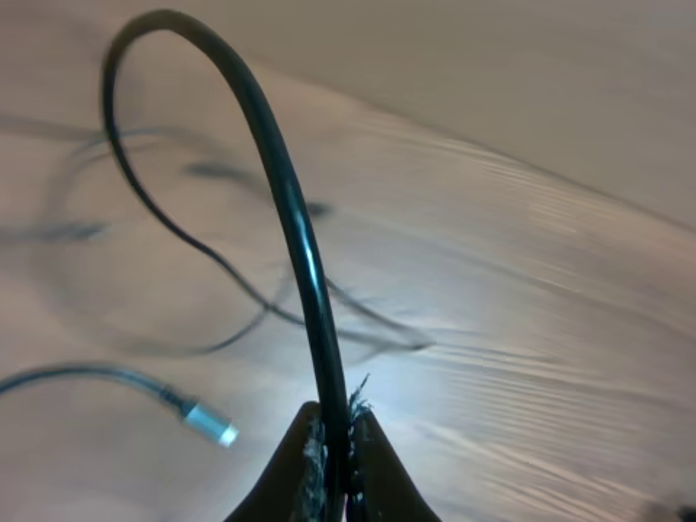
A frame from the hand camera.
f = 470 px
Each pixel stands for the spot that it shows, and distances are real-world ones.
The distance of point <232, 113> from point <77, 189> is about 203mm.
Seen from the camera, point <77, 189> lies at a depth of 529mm.
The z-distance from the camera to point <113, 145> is 547mm.
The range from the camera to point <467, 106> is 603mm.
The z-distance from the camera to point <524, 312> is 594mm.
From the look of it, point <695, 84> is 524mm from the camera.
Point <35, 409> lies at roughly 457mm from the camera.
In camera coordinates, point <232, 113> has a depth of 596mm.
